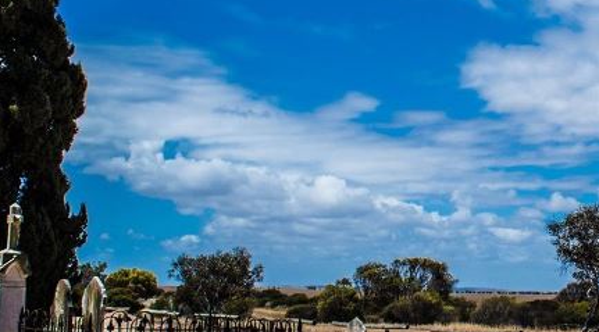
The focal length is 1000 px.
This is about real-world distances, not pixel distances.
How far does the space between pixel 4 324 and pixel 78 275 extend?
21.6 ft

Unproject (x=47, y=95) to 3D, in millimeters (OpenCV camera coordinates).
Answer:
(-6404, -1791, 26705)

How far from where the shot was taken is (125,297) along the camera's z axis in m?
47.4

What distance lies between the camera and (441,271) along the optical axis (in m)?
70.0

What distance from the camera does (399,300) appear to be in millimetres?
59691

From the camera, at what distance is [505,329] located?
47.1m

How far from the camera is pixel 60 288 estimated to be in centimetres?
1895

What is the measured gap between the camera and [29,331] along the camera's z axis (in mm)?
20800

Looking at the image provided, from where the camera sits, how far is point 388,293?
212 ft

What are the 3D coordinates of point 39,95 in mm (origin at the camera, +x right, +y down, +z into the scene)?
(-6513, -1762, 26306)

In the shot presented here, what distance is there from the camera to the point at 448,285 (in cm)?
7061

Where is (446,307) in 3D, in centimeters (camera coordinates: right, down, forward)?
(909, 875, 6085)

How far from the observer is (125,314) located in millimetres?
18993
